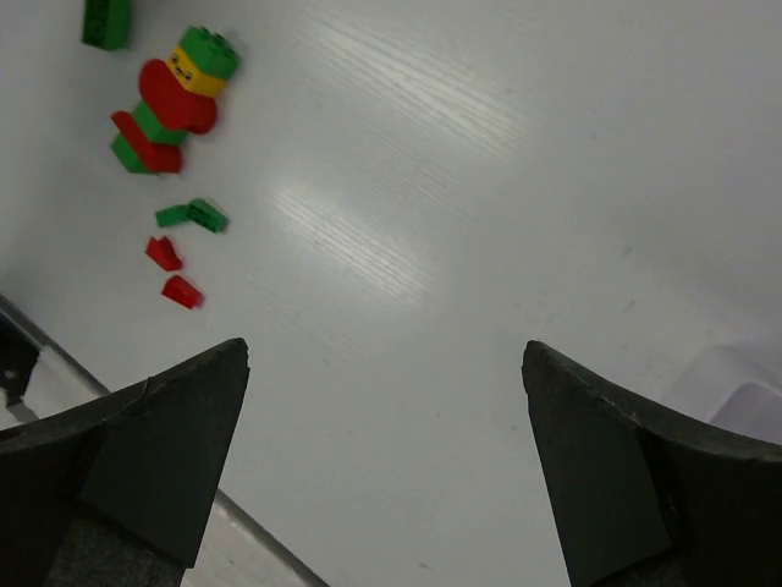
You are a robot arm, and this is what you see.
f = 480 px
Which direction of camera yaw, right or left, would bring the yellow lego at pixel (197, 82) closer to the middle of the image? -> left
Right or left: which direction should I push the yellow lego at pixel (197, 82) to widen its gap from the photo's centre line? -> left
